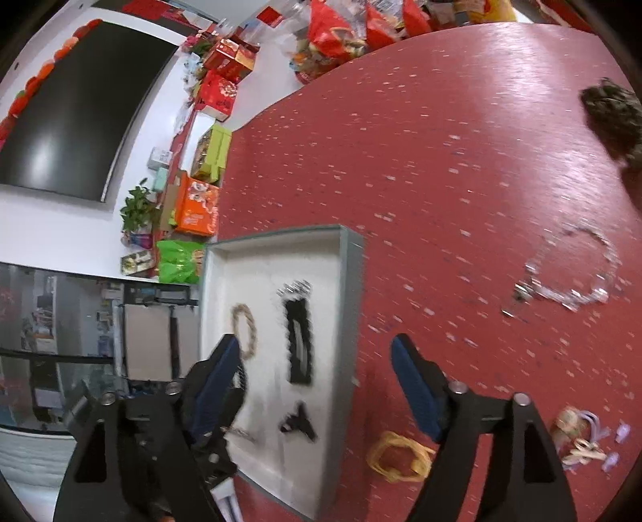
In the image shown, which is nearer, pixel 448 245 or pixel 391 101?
pixel 448 245

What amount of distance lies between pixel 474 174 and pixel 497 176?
19mm

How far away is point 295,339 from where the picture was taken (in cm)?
22.4

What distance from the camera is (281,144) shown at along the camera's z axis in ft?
0.945

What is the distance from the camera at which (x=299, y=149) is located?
0.266 m

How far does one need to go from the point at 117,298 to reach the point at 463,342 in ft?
5.087

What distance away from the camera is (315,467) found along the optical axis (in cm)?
20.0

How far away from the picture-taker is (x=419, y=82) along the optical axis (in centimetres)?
17.8

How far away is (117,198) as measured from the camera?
125.8 cm

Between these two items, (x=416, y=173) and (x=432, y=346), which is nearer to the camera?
(x=432, y=346)

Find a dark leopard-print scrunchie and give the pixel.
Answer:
(614,117)

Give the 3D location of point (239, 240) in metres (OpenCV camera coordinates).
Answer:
(-0.083, -0.037, 0.262)

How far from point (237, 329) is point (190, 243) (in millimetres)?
1275

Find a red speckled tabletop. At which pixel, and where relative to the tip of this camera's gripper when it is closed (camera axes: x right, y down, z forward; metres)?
(441, 160), offset (0.102, -0.129, 0.037)

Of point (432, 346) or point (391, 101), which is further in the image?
point (391, 101)

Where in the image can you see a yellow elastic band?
(397, 461)

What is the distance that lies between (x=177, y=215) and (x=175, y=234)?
15.8cm

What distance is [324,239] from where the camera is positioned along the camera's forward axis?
21.1 centimetres

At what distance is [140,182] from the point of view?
1.396m

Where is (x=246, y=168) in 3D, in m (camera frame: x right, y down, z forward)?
(-0.099, -0.155, 0.328)
